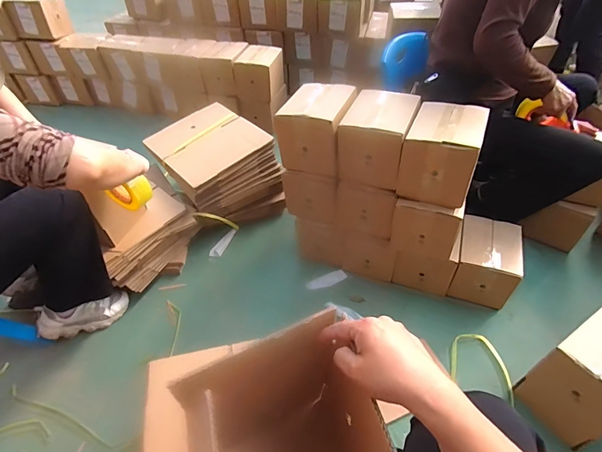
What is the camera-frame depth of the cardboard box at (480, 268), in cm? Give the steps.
Edges: (501, 221), (482, 305)
True size across the view ≈ 25.0 cm
Size in the image = √((501 − 482)² + (305 − 221)²) = 86 px
Focal length ≈ 360 px
Distance from the camera = focal length × true size ÷ size in the image = 360 × 25.0 ÷ 86 = 104.7 cm
